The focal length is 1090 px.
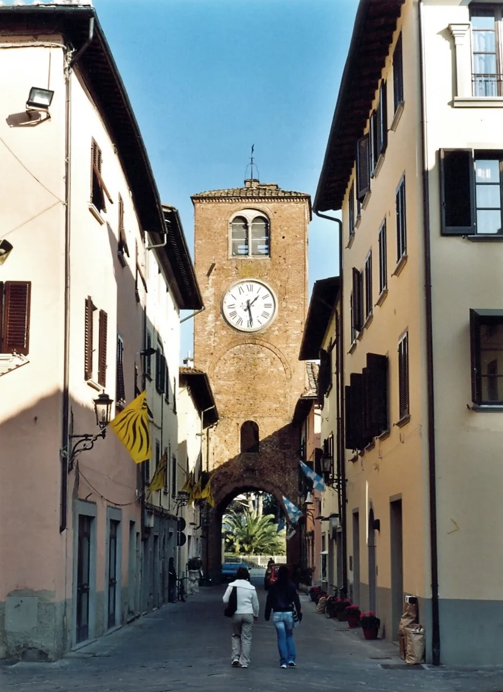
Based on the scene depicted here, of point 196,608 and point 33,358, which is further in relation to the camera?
point 196,608

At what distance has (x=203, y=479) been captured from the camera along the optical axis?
144 feet

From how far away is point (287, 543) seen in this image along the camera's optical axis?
51750 mm

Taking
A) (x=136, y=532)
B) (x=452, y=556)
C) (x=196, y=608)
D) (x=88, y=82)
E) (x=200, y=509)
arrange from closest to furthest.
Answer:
(x=452, y=556) < (x=88, y=82) < (x=136, y=532) < (x=196, y=608) < (x=200, y=509)

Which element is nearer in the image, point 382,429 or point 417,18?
point 417,18

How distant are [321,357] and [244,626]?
21.1m

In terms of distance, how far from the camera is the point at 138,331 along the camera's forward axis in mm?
25531

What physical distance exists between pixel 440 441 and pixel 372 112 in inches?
327

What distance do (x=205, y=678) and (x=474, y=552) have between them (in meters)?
4.19

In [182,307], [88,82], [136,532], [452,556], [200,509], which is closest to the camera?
[452,556]

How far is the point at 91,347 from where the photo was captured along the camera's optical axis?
1823 centimetres

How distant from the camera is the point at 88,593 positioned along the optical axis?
18.7 meters

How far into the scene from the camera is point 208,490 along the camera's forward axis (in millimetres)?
38250

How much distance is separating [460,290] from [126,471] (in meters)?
10.1

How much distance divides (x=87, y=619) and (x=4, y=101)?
8774 millimetres

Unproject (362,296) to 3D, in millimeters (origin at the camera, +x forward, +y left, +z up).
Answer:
(23641, -2428, 1070)

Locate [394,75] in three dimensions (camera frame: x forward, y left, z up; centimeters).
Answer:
(1847, -244, 460)

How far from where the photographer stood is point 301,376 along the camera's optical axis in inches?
2090

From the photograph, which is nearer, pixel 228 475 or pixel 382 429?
pixel 382 429

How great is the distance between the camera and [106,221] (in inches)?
798

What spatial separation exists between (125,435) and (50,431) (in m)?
2.13

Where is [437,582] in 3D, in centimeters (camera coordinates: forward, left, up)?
(1518, -260, -330)

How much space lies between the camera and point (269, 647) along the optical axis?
62.0ft
